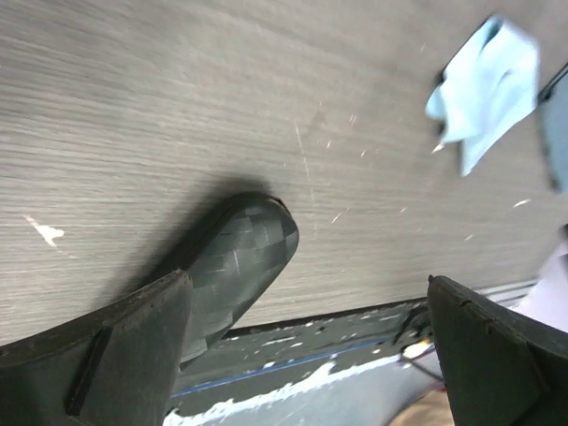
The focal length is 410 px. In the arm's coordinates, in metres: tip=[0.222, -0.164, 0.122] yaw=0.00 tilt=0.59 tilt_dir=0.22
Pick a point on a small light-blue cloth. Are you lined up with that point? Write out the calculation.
Small light-blue cloth: at (482, 100)
Spot straight below the gripper: (198, 144)
Error right in the picture ≈ 0.217 m
Error up in the picture ≈ -0.025 m (measured parallel to the ground, though from here the point appears above the landing spot)
Picture right, in the arm's axes = (cos(yaw), sin(yaw)) = (cos(0.00), sin(0.00)) = (1.000, 0.000)
Picture up, in the arm's axes = (-sin(yaw), cos(yaw)) = (0.000, 1.000)
Move = error right * picture right + error up * picture up = 0.217 * (1.000, 0.000) + (-0.025) * (0.000, 1.000) = (0.217, -0.025) m
New position = tip + move = (0.222, -0.164) + (0.217, -0.025) = (0.439, -0.189) m
Distance to move = sqrt(0.217^2 + (-0.025)^2) = 0.218 m
Lined up (within 0.02 m)? 0.218 >= 0.02, so no
